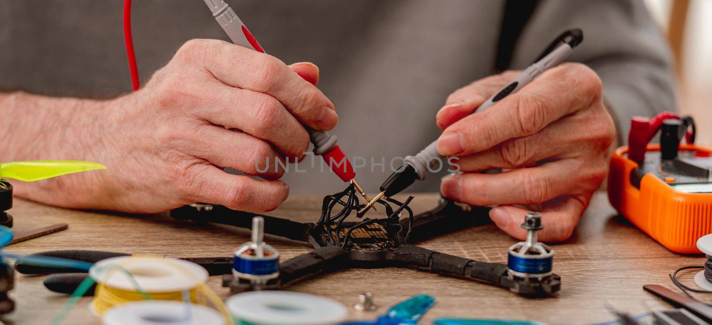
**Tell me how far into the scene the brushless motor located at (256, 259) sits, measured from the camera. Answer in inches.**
~17.7 in

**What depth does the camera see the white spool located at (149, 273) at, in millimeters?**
~430 mm

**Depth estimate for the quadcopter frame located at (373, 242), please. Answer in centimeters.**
~53.6 cm

